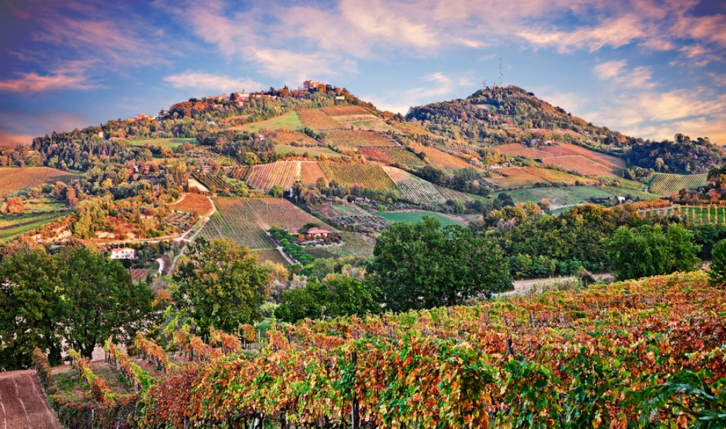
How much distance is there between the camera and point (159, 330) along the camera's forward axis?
38500mm

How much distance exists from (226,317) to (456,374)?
2683 cm

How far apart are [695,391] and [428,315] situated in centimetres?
1941

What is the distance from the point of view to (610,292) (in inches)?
790

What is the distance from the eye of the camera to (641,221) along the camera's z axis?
5297 cm

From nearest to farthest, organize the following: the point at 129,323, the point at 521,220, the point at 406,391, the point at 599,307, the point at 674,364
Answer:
1. the point at 674,364
2. the point at 406,391
3. the point at 599,307
4. the point at 129,323
5. the point at 521,220

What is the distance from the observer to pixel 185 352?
87.6 ft

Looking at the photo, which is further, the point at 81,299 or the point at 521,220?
the point at 521,220

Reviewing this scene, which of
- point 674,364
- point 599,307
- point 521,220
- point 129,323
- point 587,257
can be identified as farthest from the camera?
point 521,220

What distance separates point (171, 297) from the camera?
4738 centimetres

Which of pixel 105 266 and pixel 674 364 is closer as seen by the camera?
pixel 674 364

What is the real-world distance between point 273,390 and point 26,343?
28320 mm

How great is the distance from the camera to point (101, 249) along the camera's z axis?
226 feet

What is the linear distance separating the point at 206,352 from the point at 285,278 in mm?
41268

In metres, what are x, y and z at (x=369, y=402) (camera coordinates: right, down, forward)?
(0.10, 2.74, 6.40)

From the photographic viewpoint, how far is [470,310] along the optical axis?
22250 mm

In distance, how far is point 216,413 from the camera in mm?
8766

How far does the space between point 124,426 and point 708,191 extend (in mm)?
74764

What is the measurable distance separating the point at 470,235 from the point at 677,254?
56.2ft

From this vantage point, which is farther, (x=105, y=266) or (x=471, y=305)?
(x=105, y=266)

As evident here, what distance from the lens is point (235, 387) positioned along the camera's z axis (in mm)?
8305

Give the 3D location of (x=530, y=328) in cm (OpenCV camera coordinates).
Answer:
(626, 424, 1633)

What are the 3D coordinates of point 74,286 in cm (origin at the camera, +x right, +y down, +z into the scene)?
(-1922, 481, 2917)
